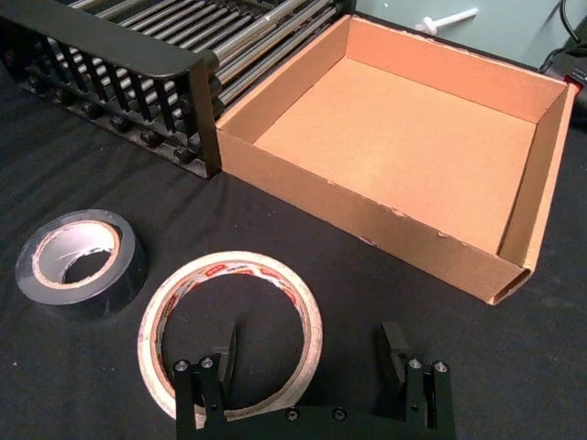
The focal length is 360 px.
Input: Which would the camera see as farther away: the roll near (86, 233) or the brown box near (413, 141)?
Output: the brown box
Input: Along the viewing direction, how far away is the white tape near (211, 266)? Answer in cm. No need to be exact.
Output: approx. 21 cm
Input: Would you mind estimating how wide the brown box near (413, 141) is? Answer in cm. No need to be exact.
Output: approx. 20 cm
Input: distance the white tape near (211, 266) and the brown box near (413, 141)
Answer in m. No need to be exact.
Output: approx. 0.19 m
